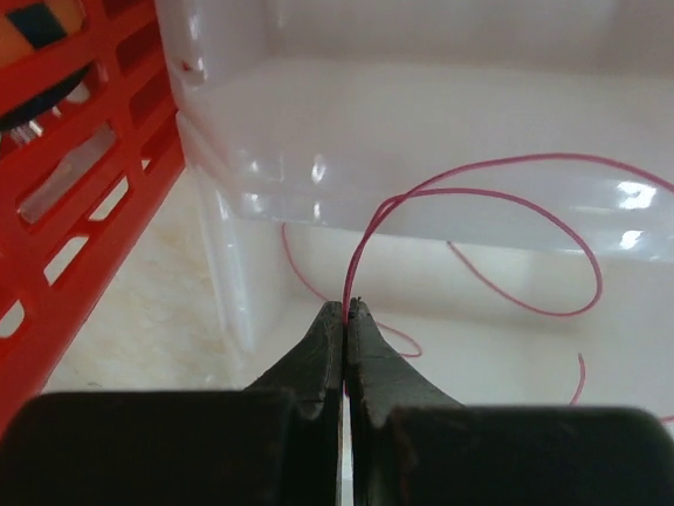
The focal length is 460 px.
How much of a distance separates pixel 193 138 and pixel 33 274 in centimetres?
6.3

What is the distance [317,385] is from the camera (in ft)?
0.264

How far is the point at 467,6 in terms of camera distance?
147 millimetres

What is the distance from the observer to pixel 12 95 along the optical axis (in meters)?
0.088

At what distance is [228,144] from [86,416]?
8.8 centimetres

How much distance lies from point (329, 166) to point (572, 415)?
8.3 cm

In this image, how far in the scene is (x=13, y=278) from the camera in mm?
93

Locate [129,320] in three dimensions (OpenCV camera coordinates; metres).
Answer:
(-0.129, 0.042, 0.284)

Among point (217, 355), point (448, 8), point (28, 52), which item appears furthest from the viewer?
point (217, 355)

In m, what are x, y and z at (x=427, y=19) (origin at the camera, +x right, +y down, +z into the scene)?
(0.030, -0.078, 0.152)

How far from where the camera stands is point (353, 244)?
0.697 feet

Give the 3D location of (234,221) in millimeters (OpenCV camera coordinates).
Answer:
(-37, -11, 168)

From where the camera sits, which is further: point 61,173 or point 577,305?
point 577,305

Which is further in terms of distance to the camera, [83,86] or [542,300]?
[542,300]

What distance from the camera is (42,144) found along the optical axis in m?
0.097

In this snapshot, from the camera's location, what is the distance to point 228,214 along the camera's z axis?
0.166 meters

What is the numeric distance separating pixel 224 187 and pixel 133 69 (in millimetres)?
45

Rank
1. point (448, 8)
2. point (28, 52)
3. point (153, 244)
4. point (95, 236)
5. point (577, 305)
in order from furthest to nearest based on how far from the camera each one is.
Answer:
point (153, 244)
point (577, 305)
point (448, 8)
point (95, 236)
point (28, 52)

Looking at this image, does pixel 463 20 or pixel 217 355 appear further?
pixel 217 355

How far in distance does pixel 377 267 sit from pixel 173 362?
16.5 centimetres

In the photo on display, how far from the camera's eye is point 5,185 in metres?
0.090

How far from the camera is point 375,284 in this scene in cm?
22.4

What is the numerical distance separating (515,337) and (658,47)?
0.437 feet
